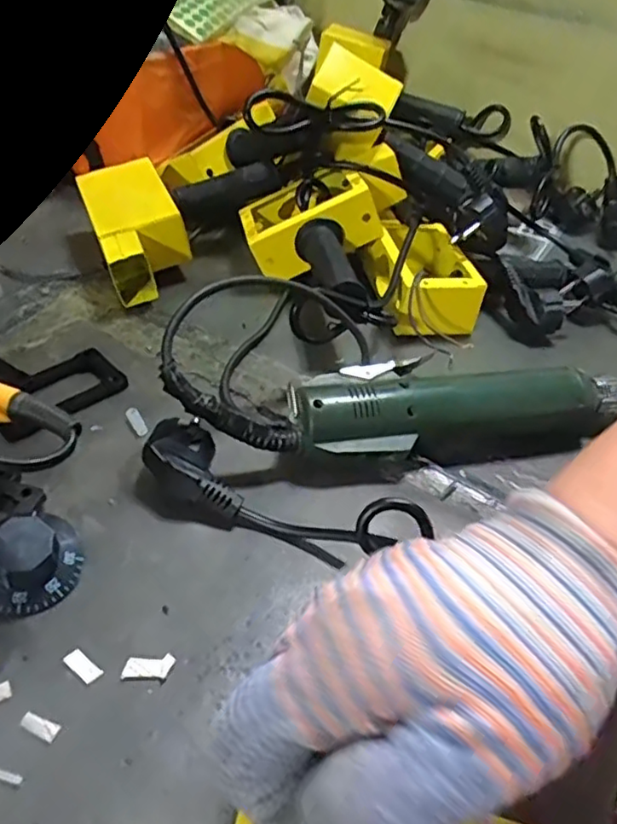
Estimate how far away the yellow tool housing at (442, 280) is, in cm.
48.5
